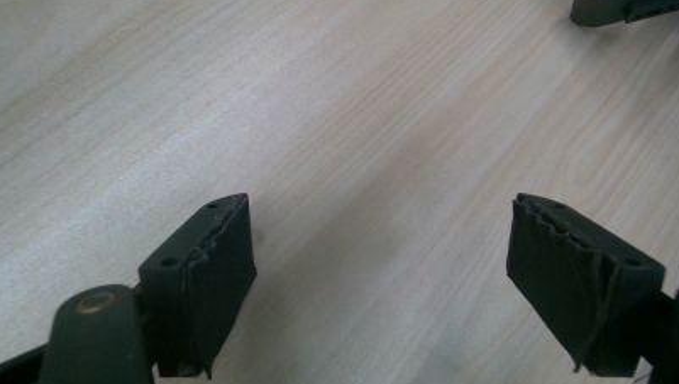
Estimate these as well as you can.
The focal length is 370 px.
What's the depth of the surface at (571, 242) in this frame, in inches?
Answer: 3 inches
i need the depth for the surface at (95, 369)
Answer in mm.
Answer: 49 millimeters
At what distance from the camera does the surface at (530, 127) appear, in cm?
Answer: 15 centimeters
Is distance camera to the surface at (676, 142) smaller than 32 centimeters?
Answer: Yes
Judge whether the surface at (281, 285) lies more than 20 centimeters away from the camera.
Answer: No
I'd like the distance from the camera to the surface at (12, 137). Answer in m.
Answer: 0.10 meters
